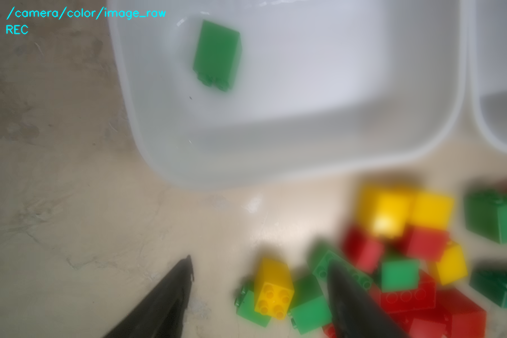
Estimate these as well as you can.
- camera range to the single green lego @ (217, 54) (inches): 6.3
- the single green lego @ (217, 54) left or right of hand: left
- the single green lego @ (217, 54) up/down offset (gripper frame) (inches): up by 3.7
